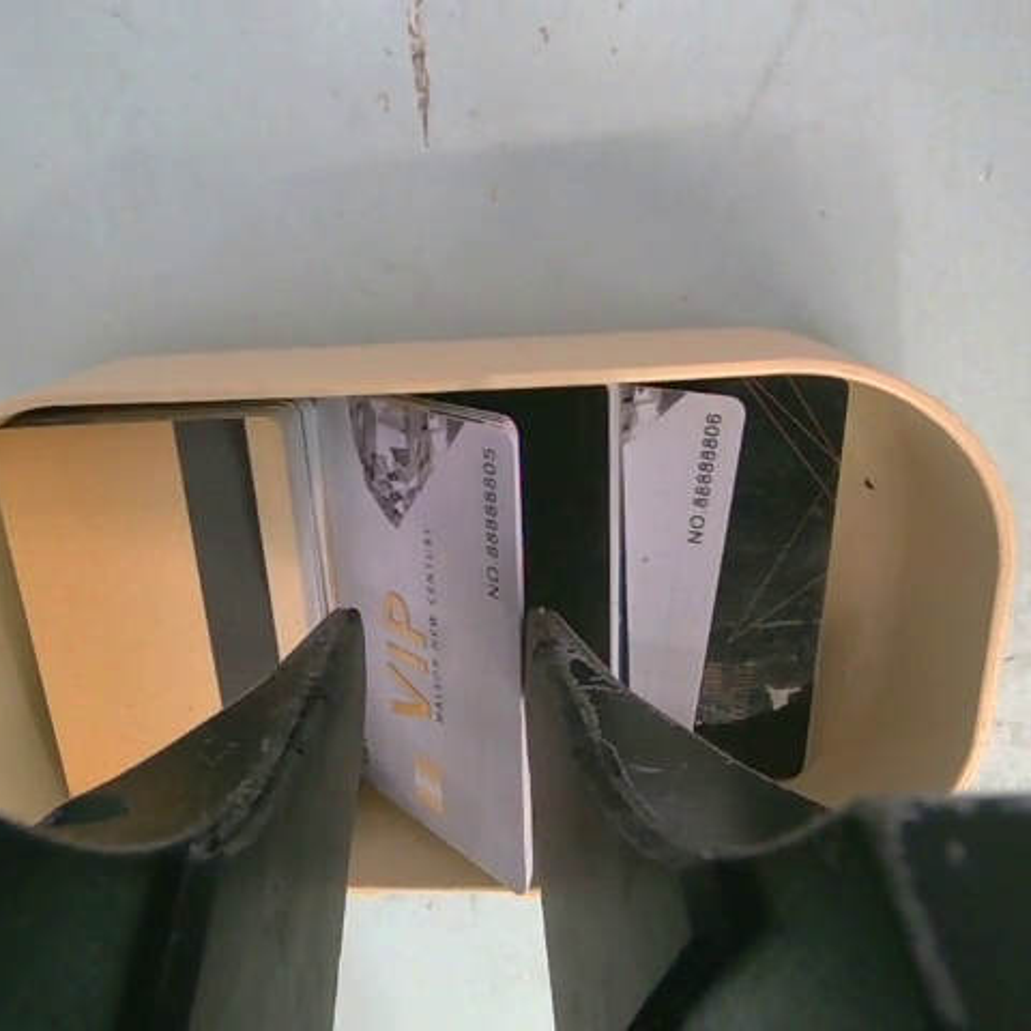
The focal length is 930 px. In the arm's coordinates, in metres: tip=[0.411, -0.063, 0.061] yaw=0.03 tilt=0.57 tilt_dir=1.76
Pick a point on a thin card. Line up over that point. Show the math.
Thin card: pixel (417, 456)
Where the gripper would land: (444, 617)
Gap right in the image ≈ -0.005 m
Gap up in the image ≈ 0.027 m
Image right, in the arm's axes = (cos(yaw), sin(yaw)) = (cos(0.03), sin(0.03)) = (1.000, 0.030)
Image up, in the arm's axes = (-sin(yaw), cos(yaw)) = (-0.030, 1.000)
Move = gap right × image right + gap up × image up = -0.005 × (1.000, 0.030) + 0.027 × (-0.030, 1.000) = (-0.006, 0.027) m
Goal = tip + move = (0.411, -0.063) + (-0.006, 0.027) = (0.405, -0.036) m
Length of the move = √((-0.006)² + 0.027²) = 0.028 m
Lined up already (within 0.02 m)? 0.028 ≥ 0.02, so no
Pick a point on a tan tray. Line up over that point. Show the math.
Tan tray: pixel (924, 531)
Where the gripper would land: (444, 617)
Gap right in the image ≈ 0.085 m
Gap up in the image ≈ 0.009 m
Image right, in the arm's axes = (cos(yaw), sin(yaw)) = (cos(0.03), sin(0.03)) = (1.000, 0.030)
Image up, in the arm's axes = (-sin(yaw), cos(yaw)) = (-0.030, 1.000)
Move = gap right × image right + gap up × image up = 0.085 × (1.000, 0.030) + 0.009 × (-0.030, 1.000) = (0.085, 0.012) m
Goal = tip + move = (0.411, -0.063) + (0.085, 0.012) = (0.496, -0.051) m
Length of the move = √(0.085² + 0.012²) = 0.086 m
Lined up already (within 0.02 m)? 0.086 ≥ 0.02, so no
